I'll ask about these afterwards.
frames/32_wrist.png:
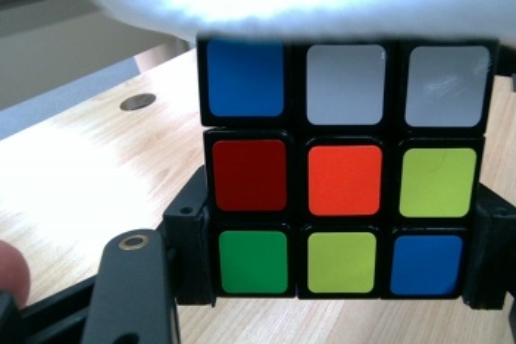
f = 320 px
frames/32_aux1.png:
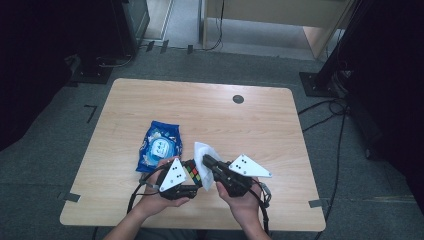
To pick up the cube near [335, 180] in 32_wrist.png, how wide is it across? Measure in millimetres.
approx. 17mm
